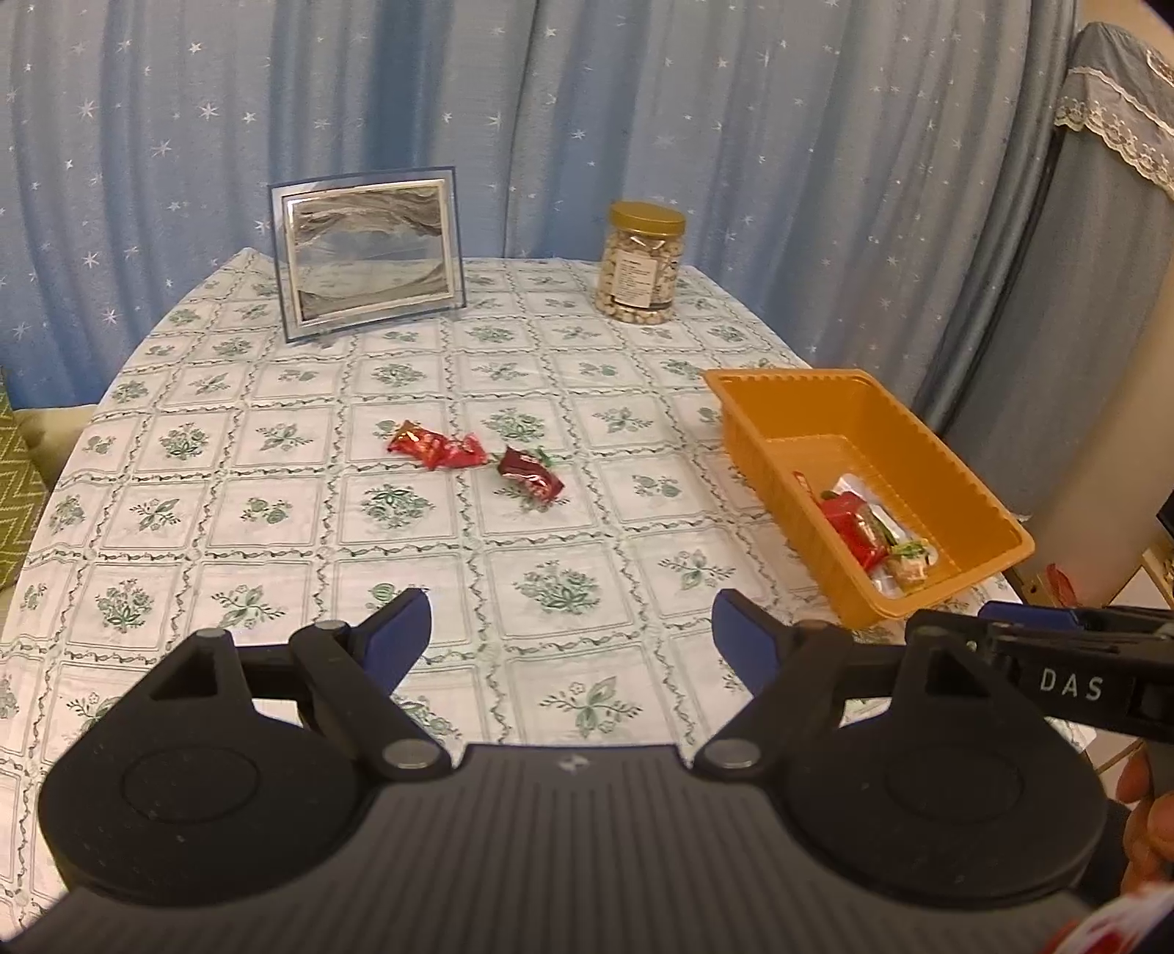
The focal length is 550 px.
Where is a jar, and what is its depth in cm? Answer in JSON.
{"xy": [646, 236], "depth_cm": 60.8}
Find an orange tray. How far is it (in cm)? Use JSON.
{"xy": [825, 425], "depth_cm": 51.9}
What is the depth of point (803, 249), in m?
0.968
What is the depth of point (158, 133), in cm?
53.8
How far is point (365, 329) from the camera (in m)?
0.574
